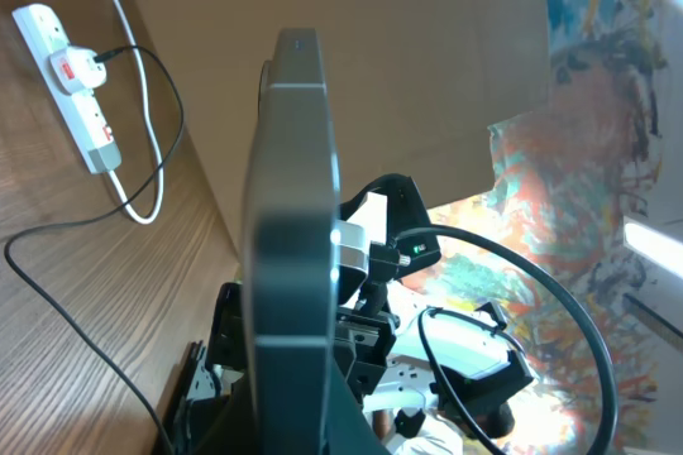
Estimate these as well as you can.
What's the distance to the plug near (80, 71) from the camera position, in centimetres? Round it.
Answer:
around 47 centimetres
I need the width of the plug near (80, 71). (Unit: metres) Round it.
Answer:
around 0.05 metres
